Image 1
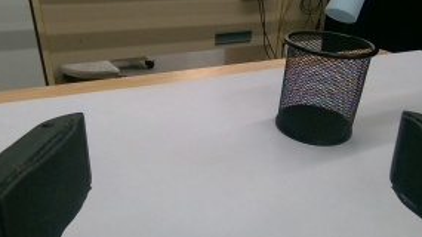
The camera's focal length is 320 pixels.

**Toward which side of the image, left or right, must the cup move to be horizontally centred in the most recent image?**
Left.

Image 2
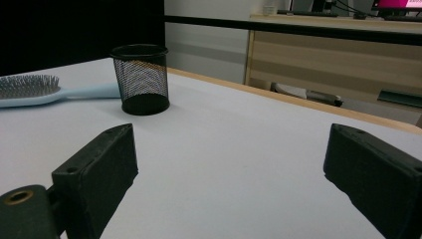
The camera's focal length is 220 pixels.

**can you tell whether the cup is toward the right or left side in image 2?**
Left.

